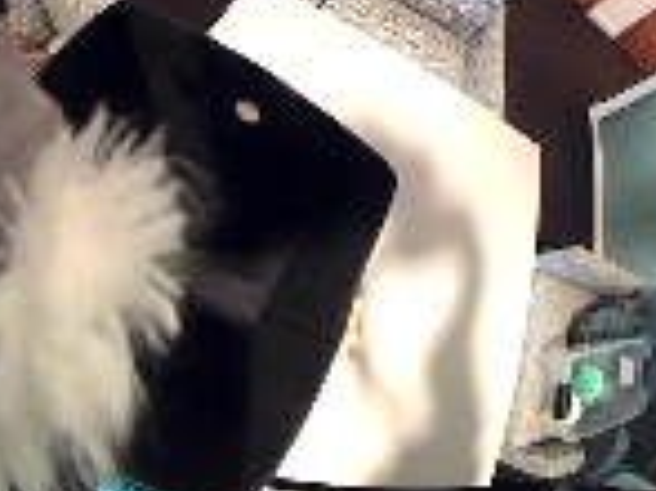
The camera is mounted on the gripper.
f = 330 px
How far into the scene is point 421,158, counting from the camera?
62.8 cm.
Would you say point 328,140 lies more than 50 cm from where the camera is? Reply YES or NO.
NO.
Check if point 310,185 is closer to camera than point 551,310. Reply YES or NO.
YES.
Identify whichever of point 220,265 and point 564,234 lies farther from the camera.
Point 564,234.
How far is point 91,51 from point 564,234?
241.6 cm.
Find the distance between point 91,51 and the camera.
20.9 cm.
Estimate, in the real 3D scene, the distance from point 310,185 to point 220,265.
18.2 cm.
